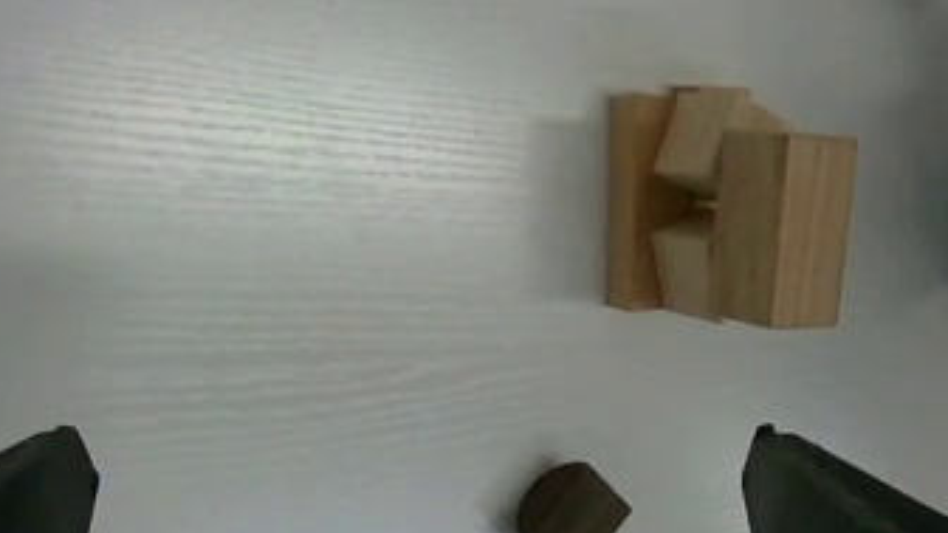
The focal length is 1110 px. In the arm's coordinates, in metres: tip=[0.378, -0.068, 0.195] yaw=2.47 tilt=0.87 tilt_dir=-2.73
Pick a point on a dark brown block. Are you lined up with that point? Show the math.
Dark brown block: at (568, 517)
Spot straight below the gripper: (115, 311)
Error right in the picture: about 0.146 m
Error up in the picture: about -0.081 m
Picture right, in the arm's axes = (cos(yaw), sin(yaw)) = (cos(2.47), sin(2.47)) = (-0.783, 0.622)
Picture up, in the arm's axes = (-sin(yaw), cos(yaw)) = (-0.622, -0.783)
Move = error right * picture right + error up * picture up = 0.146 * (-0.783, 0.622) + (-0.081) * (-0.622, -0.783) = (-0.064, 0.154) m
New position = tip + move = (0.378, -0.068) + (-0.064, 0.154) = (0.314, 0.086) m
Distance to move = sqrt((-0.064)^2 + 0.154^2) = 0.167 m
Lined up (within 0.02 m)? 0.167 >= 0.02, so no
